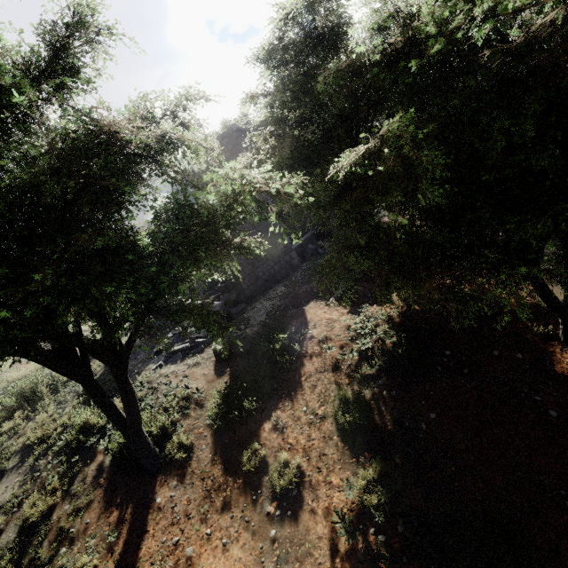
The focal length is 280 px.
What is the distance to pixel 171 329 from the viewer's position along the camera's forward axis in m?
12.2

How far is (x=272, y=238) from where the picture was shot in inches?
568

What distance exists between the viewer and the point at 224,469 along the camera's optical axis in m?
6.30

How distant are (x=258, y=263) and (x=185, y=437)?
26.5ft

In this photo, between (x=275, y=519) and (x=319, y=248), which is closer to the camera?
(x=275, y=519)

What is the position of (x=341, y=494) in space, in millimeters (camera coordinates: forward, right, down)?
(5410, 1090, 4015)

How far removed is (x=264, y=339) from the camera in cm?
927

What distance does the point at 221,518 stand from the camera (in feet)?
18.4

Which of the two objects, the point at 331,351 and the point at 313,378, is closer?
the point at 313,378

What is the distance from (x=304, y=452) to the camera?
6211 millimetres

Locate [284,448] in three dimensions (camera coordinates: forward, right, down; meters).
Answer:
(6.36, 0.01, 3.69)

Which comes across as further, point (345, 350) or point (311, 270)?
point (311, 270)

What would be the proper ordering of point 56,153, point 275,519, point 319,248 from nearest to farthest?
point 56,153
point 275,519
point 319,248

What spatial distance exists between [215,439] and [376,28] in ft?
26.8

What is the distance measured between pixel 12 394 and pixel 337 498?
41.3 feet

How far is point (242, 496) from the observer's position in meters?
5.83

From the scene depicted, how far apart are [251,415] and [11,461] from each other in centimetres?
731

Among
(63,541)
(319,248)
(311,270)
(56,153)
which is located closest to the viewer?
(56,153)

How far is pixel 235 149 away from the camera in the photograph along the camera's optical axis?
783 inches

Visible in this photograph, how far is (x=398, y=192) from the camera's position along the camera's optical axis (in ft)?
11.7

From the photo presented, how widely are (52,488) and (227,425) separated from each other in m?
4.50

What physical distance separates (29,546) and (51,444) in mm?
2589

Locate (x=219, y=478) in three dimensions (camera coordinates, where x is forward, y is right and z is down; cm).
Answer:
(616, -139, 422)
